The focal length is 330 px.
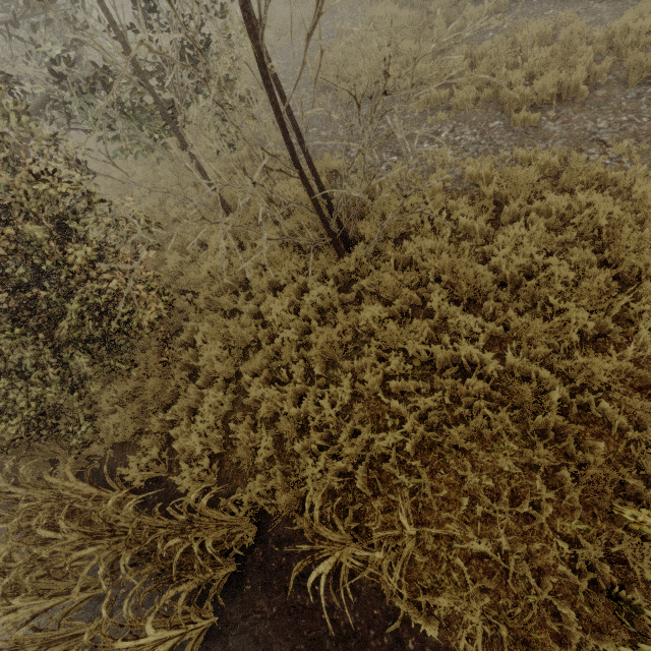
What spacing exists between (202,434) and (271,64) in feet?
17.0

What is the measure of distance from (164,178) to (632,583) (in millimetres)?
13263

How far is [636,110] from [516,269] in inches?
181

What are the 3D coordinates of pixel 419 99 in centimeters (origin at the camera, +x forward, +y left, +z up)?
(869, -251, 604)

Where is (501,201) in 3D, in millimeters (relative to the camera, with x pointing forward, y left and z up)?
(5984, -3245, 2272)

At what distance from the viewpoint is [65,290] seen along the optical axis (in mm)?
4984

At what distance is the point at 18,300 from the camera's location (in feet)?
14.5

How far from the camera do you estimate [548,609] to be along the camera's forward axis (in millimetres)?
3174

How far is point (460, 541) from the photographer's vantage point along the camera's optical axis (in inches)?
144

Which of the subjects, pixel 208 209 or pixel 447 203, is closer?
pixel 208 209

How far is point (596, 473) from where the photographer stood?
3.22m

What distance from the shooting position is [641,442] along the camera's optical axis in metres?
3.60

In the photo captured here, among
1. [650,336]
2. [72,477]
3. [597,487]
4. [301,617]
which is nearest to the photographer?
[597,487]

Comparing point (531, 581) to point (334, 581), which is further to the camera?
point (334, 581)

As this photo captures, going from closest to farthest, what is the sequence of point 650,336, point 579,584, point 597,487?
point 579,584 < point 597,487 < point 650,336

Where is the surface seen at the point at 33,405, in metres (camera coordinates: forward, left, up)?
(4.43, 3.98, -1.09)

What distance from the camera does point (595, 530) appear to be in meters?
3.36

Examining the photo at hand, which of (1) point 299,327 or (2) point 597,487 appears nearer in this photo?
(2) point 597,487

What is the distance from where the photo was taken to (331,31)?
13.6 m

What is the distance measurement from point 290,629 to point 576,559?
3188mm

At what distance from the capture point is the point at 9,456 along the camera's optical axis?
18.5 feet

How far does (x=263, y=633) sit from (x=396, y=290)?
190 inches

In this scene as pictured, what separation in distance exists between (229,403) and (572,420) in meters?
4.86
